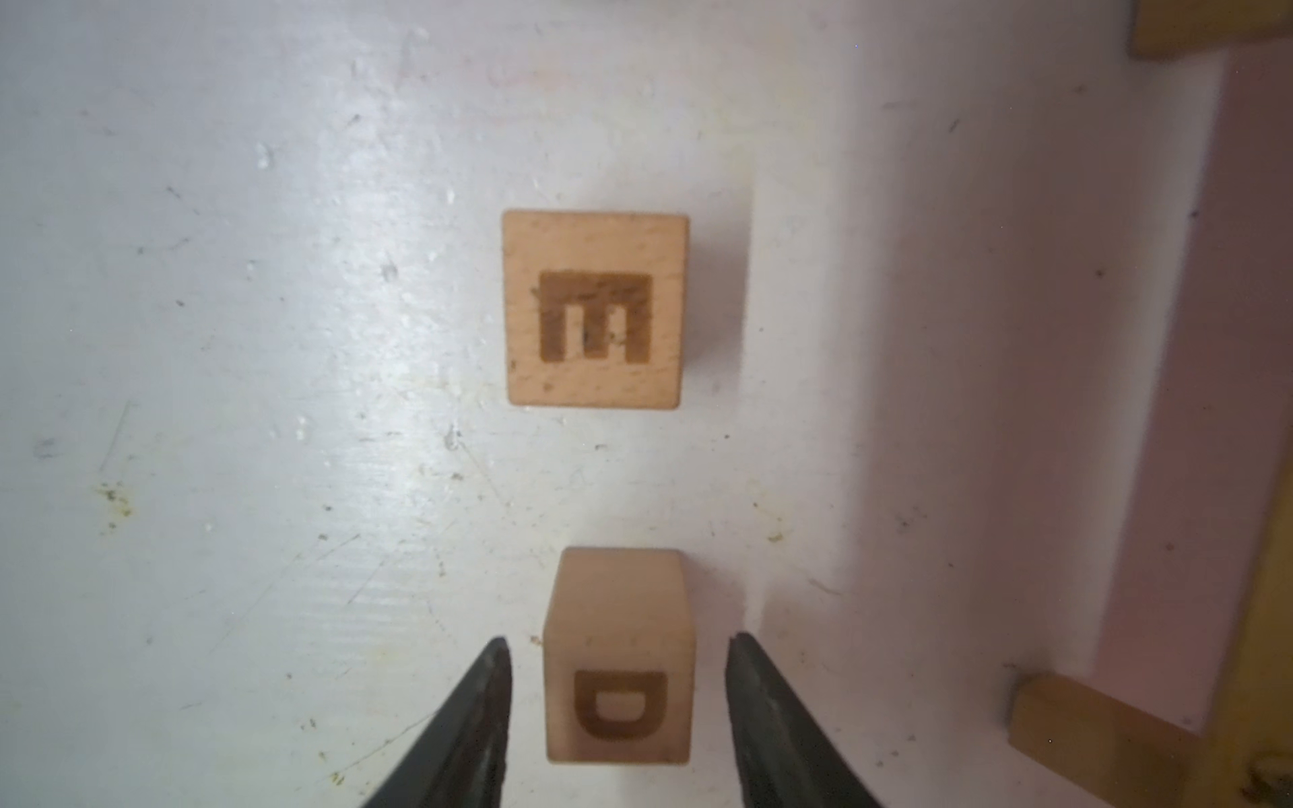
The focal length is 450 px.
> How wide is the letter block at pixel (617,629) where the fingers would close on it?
2.9 centimeters
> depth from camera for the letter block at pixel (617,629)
8.9 centimeters
